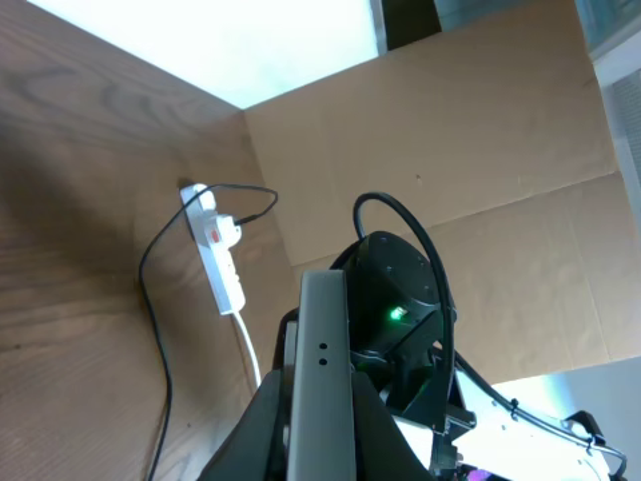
Input: How far away does the spot at (313, 393) sit from the point where this was shot?
Output: 3.1 inches
Input: Where along the depth axis is the spot at (273, 420), counting from the camera?
Output: 2.8 inches
Input: For the log: distance between the spot at (159, 374) and the spot at (382, 63)?
Output: 33.0 inches
Input: Let me know the depth of the spot at (529, 345).
Output: 38.9 inches
Input: I need to know: is the spot at (159, 374) over 10 inches from the camera?
Output: yes
Input: Work out which of the spot at (637, 420) and the spot at (20, 64) is closer to the camera.
Output: the spot at (20, 64)
Input: Is it more than 20 inches from the camera to the spot at (382, 63)?
Output: yes
Input: What's the distance between the spot at (313, 393) and the spot at (273, 420)?
Output: 0.4 inches
